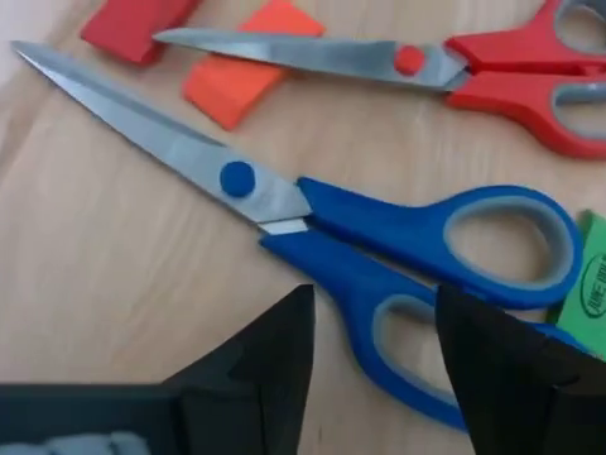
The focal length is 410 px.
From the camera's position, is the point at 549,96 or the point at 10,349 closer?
the point at 10,349

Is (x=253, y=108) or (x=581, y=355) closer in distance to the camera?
(x=581, y=355)

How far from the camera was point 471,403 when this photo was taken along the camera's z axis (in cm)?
8.2

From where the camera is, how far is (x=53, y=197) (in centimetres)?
11.9

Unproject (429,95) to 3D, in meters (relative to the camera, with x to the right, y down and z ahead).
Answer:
(0.045, -0.047, 0.143)

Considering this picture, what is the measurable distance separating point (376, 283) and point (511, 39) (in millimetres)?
104

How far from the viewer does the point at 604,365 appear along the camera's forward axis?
0.06 m

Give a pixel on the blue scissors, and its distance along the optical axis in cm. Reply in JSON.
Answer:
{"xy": [360, 228], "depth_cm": 11.7}

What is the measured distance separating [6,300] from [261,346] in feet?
0.26

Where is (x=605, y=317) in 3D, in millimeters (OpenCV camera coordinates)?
(93, 28, 118)

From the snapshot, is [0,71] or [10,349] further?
[0,71]

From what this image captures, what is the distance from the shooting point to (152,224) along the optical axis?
0.12 meters

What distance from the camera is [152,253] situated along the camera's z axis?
11.7 cm

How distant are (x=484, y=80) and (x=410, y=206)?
56mm

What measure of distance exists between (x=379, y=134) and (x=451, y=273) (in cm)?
5.2

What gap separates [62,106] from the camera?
0.13 m

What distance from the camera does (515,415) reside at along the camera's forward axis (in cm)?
6.5

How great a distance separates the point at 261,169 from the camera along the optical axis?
122 mm
